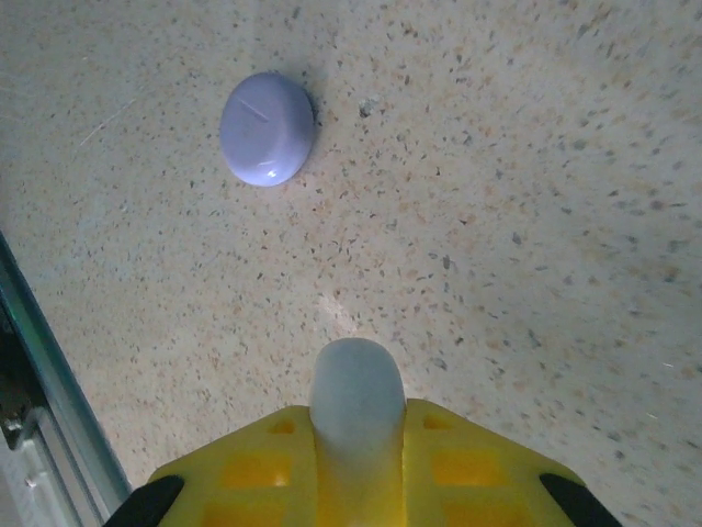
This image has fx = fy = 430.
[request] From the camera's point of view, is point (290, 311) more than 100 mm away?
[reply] Yep.
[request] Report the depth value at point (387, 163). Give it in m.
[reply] That's 0.174 m.
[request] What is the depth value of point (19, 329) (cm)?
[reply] Its depth is about 37.8 cm.
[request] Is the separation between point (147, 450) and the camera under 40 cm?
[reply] Yep.
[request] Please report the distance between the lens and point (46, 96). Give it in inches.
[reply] Roughly 13.3 in from the viewpoint.
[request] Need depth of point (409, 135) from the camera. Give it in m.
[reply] I'd say 0.168 m.
